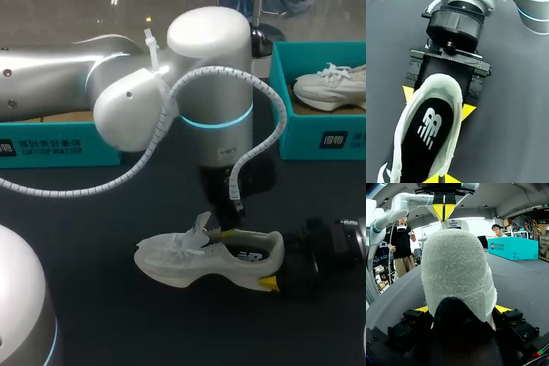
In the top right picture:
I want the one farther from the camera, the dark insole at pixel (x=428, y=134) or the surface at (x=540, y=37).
The surface at (x=540, y=37), it's more distant.
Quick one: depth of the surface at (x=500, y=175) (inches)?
I'd estimate 10.0 inches.
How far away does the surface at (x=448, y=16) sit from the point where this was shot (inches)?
About 6.3 inches from the camera.
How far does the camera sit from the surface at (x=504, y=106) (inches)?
I'd say 11.7 inches.
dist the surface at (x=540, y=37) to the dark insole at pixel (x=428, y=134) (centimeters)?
~44.3 centimeters
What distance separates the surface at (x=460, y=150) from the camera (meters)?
Maybe 0.251 meters.
